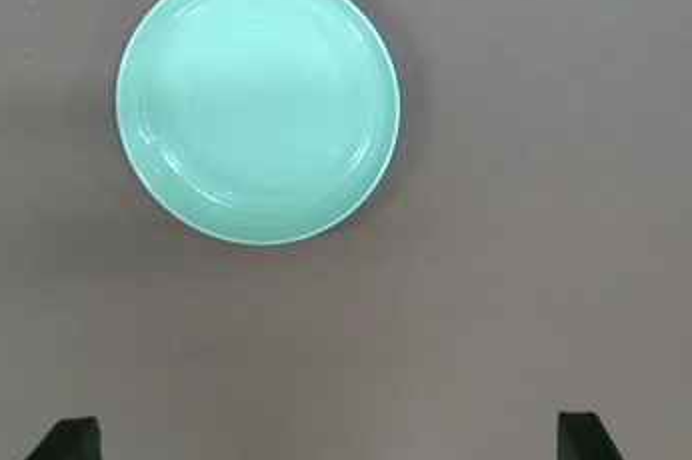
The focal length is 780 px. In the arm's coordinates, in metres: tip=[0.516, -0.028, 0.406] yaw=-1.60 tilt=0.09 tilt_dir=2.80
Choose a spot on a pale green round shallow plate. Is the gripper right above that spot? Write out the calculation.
Pale green round shallow plate: pixel (259, 103)
Where the gripper would land: (375, 118)
Error right in the image ≈ -0.084 m
Error up in the image ≈ 0.011 m
Image right, in the arm's axes = (cos(yaw), sin(yaw)) = (cos(-1.60), sin(-1.60)) = (-0.029, -1.000)
Image up, in the arm's axes = (-sin(yaw), cos(yaw)) = (1.000, -0.029)
Move = error right * image right + error up * image up = -0.084 * (-0.029, -1.000) + 0.011 * (1.000, -0.029) = (0.013, 0.084) m
Target = tip + move = (0.516, -0.028) + (0.013, 0.084) = (0.529, 0.056) m
Length of the move = sqrt(0.013^2 + 0.084^2) = 0.085 m
Lined up (within 0.02 m)? 0.085 >= 0.02, so no
